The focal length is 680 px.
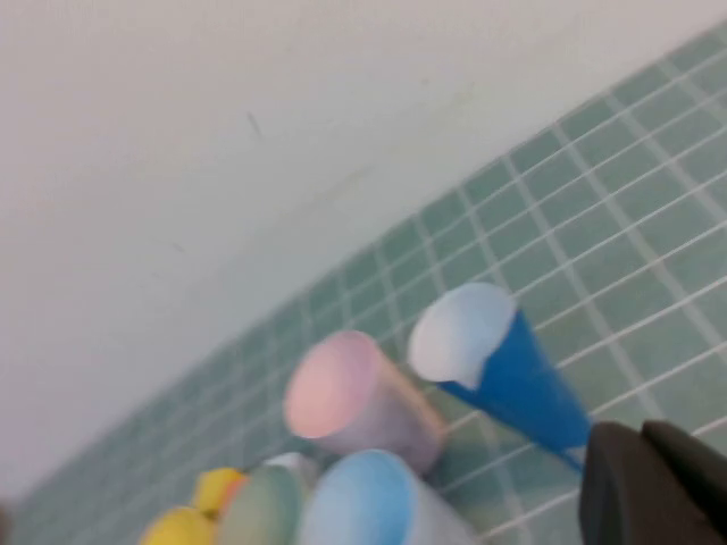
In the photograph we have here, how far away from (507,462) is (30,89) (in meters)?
0.438

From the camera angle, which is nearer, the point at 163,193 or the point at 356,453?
the point at 356,453

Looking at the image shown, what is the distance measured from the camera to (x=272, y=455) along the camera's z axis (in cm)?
53.8

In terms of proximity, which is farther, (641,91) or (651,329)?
(641,91)

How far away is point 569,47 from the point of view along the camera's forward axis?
1.795ft

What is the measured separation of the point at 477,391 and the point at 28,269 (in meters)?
0.495

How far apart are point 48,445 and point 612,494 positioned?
0.814 metres

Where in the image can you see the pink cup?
(352,399)

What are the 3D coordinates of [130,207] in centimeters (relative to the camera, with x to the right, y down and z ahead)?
(-19.7, -6.7, 60.4)

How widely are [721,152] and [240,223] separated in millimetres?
387

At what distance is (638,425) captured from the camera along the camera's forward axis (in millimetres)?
365

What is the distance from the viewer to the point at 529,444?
0.399 m

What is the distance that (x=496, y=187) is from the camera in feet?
1.858

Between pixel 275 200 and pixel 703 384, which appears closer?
pixel 703 384

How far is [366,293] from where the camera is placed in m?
0.585

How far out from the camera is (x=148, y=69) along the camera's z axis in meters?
0.525

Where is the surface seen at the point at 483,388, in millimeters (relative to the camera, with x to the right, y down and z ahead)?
(54, 45, 291)

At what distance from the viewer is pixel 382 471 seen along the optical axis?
14.93 inches
